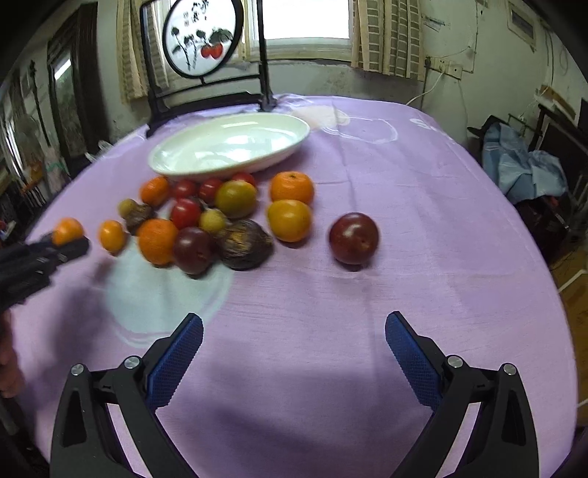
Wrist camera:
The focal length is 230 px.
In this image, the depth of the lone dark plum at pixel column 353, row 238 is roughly 161 millimeters.
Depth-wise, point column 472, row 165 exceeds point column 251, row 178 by 69 millimeters.
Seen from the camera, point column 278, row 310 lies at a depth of 155 millimeters.
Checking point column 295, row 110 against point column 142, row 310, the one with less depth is point column 142, row 310.
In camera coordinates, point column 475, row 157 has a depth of 856 millimeters.
